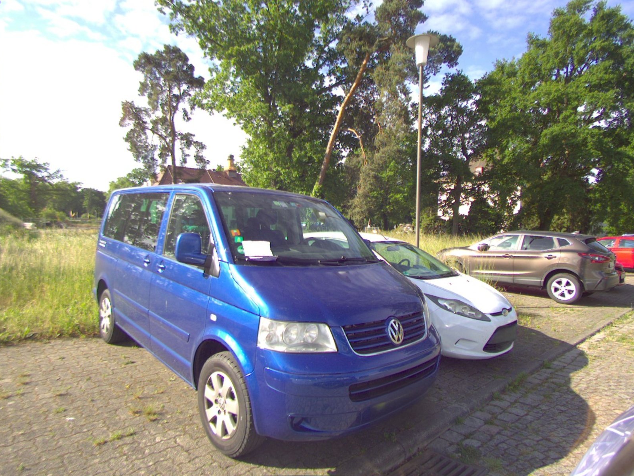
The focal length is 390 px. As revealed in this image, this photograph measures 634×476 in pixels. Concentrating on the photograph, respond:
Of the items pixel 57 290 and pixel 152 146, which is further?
pixel 152 146

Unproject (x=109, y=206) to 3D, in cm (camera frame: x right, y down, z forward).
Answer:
(-280, -41, 520)

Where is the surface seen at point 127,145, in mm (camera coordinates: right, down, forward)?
(-21715, -10188, 44055)

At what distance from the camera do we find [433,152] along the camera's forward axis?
3840cm

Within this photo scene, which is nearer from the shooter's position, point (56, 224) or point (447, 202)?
point (56, 224)

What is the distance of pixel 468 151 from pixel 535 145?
1438cm

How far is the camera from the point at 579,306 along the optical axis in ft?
28.4

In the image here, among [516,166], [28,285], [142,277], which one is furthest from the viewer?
[516,166]

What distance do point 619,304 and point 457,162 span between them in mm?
29337

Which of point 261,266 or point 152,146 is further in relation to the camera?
point 152,146

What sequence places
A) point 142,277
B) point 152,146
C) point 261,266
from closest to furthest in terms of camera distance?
point 261,266
point 142,277
point 152,146

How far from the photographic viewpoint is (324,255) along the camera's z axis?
10.7ft

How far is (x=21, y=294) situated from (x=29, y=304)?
4.10 feet

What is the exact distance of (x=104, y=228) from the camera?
5.35 meters

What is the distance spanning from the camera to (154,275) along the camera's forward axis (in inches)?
147

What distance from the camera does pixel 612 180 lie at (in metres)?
40.9

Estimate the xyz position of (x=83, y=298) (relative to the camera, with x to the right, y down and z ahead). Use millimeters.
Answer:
(-3572, 882, 5888)

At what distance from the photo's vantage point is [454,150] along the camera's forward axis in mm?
36719

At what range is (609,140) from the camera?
41036mm

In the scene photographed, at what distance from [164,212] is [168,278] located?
0.70 meters

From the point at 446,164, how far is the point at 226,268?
1495 inches

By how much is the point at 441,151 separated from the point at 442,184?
465 centimetres

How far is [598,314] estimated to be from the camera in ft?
25.9
